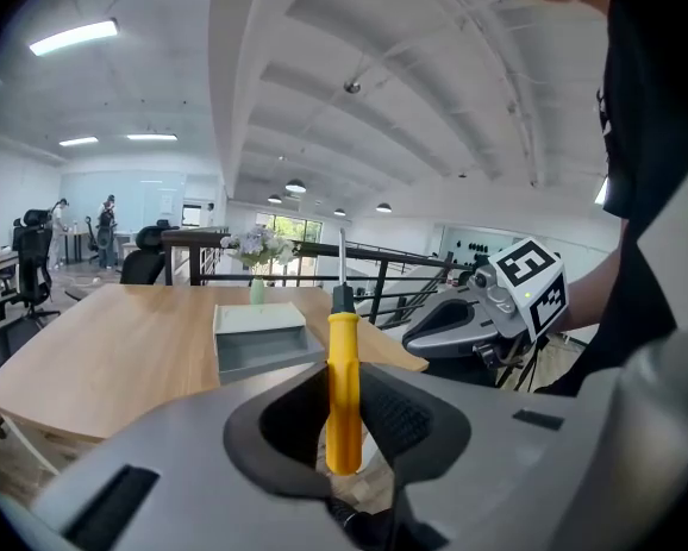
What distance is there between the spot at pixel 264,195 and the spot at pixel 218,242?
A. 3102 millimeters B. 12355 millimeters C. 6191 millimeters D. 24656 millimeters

C

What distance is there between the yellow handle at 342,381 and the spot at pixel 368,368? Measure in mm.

19 millimeters

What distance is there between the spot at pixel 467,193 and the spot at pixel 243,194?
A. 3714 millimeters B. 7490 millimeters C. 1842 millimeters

B

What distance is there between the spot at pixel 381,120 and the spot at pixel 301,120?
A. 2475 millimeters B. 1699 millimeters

B

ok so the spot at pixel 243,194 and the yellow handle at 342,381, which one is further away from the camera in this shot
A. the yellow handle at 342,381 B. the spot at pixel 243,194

B

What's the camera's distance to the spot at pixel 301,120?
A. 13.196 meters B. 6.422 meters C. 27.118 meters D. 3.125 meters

D

